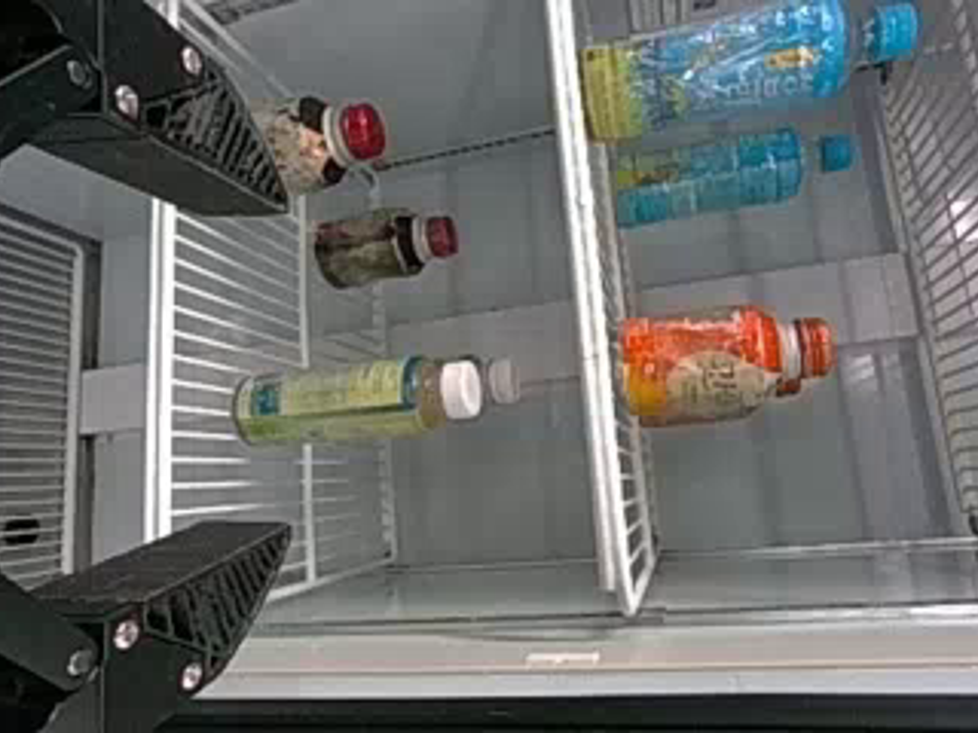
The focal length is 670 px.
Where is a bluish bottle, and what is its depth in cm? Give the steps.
Position in the image: (744, 172)
Edge pixels: (729, 137), (740, 207)
Size in the image = √((740 − 729)² + (207 − 137)²) = 71 px
Actual size ≈ 6.0 cm
Depth = focal length × actual size / size in the image = 670 × 6.0 / 71 = 56.6 cm
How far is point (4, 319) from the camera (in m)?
0.795
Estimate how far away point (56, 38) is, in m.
0.108
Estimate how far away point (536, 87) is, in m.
0.660
